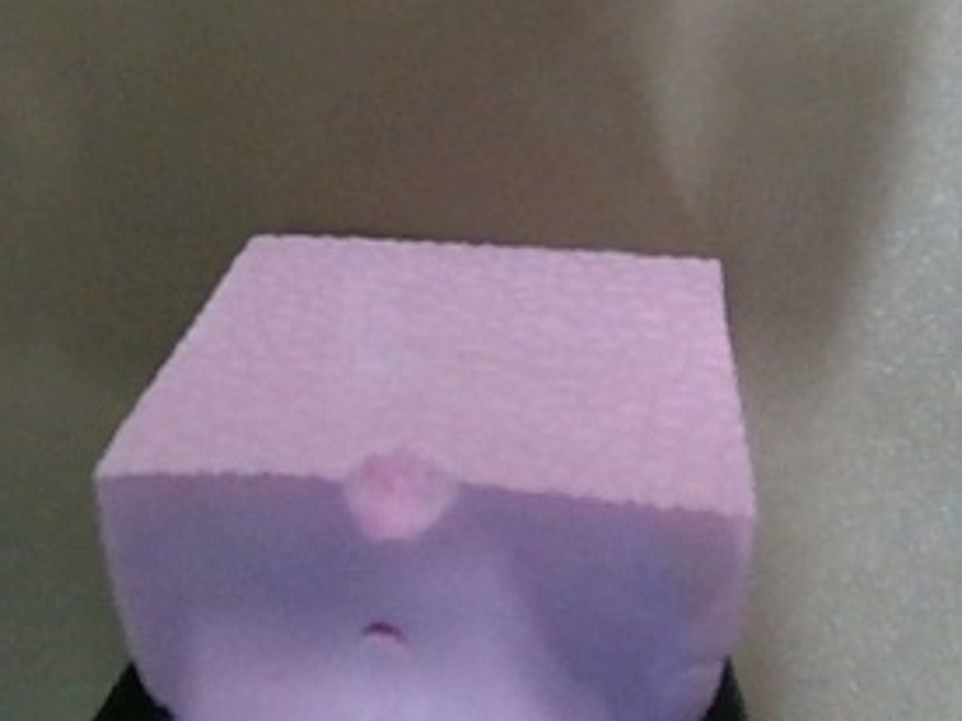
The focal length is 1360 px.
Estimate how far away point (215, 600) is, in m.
0.125
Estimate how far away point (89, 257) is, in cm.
18.2
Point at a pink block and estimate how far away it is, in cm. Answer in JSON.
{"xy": [432, 491], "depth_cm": 12.1}
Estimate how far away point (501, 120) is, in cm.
16.8
